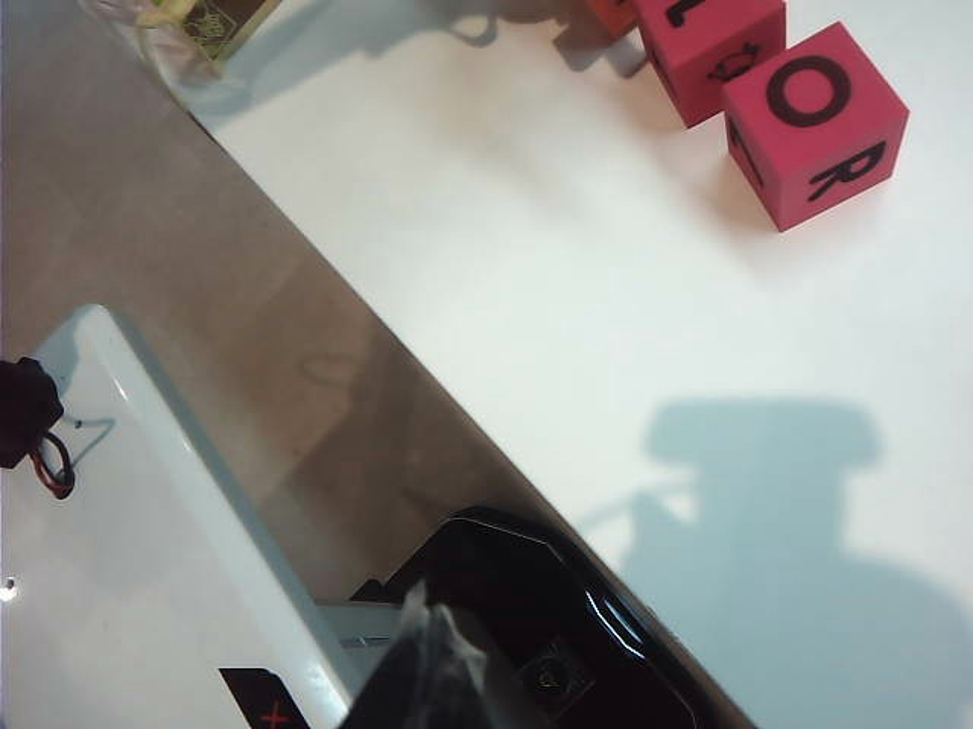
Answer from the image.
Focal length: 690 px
Prompt: Is the fingertip distance to the block at (x=815, y=120) shorter than 200 mm? True or false?
Response: false

